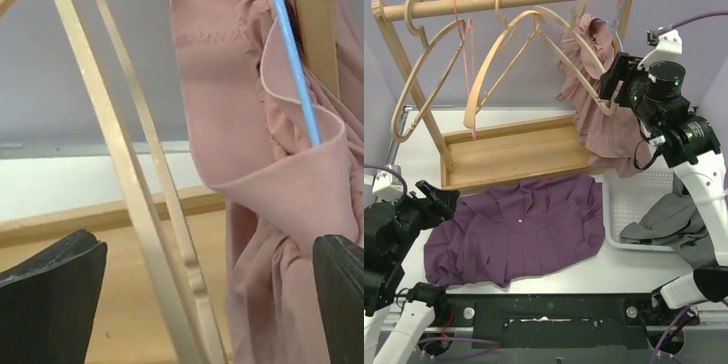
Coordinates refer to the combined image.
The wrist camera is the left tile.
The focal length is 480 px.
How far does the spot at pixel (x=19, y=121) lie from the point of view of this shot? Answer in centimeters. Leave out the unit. 81.5
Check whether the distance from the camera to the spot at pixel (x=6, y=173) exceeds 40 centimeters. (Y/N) Y.
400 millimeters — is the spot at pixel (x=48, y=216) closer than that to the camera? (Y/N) N.
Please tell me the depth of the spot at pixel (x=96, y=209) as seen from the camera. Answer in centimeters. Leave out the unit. 67.1
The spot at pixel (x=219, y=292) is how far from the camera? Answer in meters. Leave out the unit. 0.598
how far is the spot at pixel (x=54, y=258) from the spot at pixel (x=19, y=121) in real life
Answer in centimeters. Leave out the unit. 75.0
